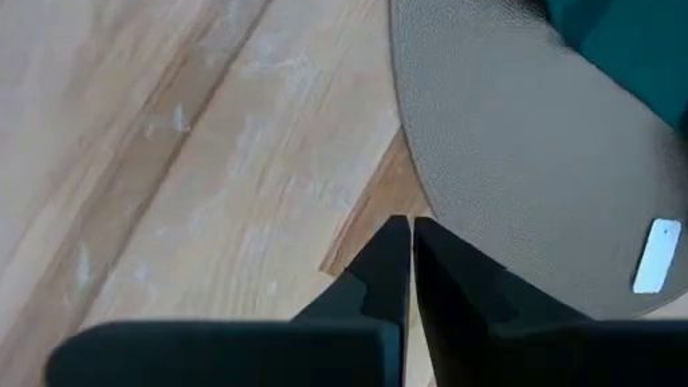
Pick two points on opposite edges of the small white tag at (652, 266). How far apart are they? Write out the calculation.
Actual size ~ 5.3 cm
Opposite edges: (644, 293), (669, 220)
Apparent size = sqrt((669 - 644)**2 + (293 - 220)**2) = 77 px
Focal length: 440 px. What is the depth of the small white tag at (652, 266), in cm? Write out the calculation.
Depth = focal length * actual size / apparent size = 440 * 5.3 / 77 = 30.3 cm
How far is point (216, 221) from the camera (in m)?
0.162
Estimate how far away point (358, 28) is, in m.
0.169
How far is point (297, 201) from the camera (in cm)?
17.4
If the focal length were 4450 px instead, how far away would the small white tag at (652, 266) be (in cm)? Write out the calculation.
Depth = focal length * actual size / apparent size = 4450 * 5.3 / 77 = 306.3 cm
